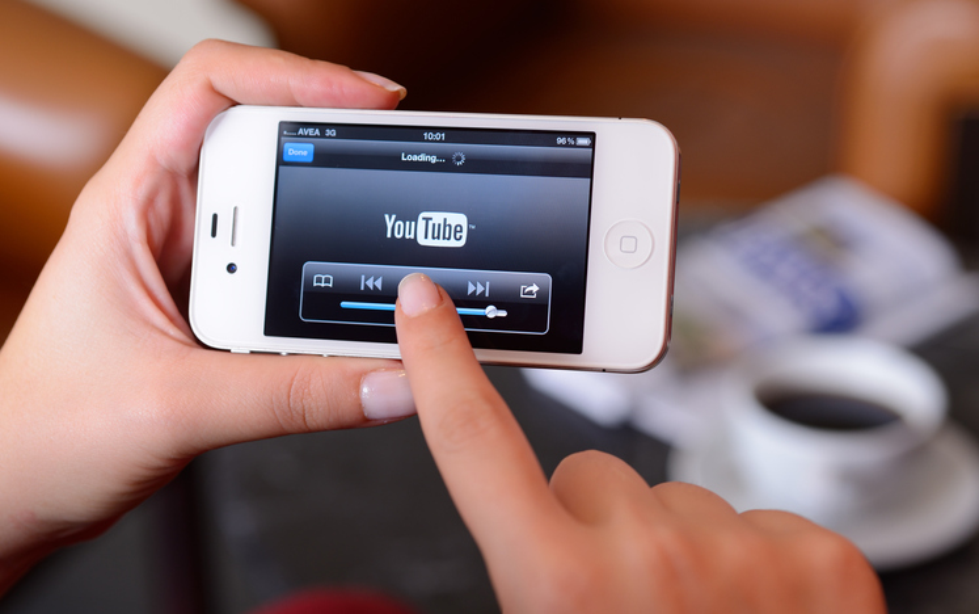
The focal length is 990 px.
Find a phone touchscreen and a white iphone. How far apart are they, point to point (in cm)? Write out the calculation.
Phone touchscreen: pixel (430, 230), depth ≈ 23.6 cm
White iphone: pixel (446, 221), depth ≈ 23.6 cm
Difference in the image plane ≈ 0.4 cm
Depth difference = 23.6 − 23.6 = 0.0 cm
Straight-line distance = √(difference in the image plane² + depth difference²) = √(0.4² + 0.0²) = 0.4 cm
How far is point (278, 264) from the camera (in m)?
0.24
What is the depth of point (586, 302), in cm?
23.3
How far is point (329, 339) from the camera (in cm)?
23.7
